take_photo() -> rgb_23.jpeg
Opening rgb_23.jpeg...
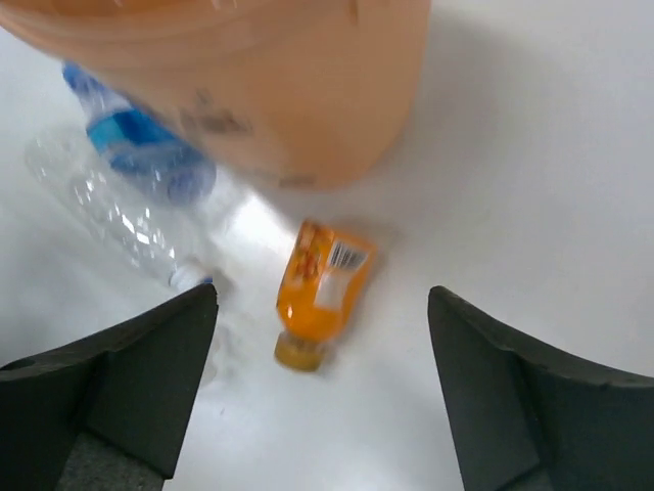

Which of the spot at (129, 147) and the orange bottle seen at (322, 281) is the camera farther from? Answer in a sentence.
The spot at (129, 147) is farther.
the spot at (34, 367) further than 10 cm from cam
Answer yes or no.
no
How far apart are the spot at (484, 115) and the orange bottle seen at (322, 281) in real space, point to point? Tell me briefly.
Roughly 21.5 cm in a straight line.
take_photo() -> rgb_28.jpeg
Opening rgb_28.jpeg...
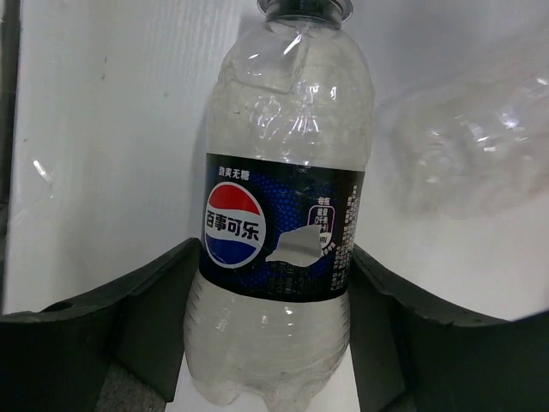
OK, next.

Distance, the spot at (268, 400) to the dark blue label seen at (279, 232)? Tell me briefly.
Around 5.9 cm.
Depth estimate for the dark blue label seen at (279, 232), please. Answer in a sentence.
That's 10.5 cm.
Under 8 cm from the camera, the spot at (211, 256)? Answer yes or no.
no
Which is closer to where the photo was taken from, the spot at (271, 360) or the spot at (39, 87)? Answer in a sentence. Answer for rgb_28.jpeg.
The spot at (271, 360) is the nearer one.
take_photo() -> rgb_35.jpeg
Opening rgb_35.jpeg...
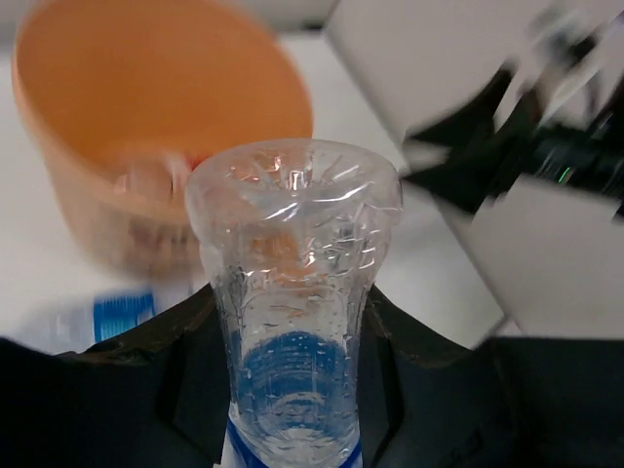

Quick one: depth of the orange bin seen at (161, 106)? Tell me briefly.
46.2 cm or so.
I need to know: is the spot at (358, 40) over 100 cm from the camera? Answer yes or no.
no
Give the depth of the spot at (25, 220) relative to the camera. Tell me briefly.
Roughly 41.9 cm from the viewpoint.
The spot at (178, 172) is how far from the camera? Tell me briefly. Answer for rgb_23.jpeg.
35.9 cm or so.
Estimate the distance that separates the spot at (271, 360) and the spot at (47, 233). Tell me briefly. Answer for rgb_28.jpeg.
Roughly 12.9 cm in a straight line.
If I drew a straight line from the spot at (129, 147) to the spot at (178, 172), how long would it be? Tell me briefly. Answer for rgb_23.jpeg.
roughly 4.4 cm
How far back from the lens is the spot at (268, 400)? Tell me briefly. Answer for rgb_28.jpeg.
Roughly 11.4 cm.
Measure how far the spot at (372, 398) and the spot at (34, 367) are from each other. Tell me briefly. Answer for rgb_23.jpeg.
Just about 29.5 cm.
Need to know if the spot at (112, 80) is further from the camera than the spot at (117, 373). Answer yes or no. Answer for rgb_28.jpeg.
yes
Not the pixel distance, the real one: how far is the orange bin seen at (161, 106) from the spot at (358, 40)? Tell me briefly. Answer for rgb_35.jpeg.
52.4 cm or so.
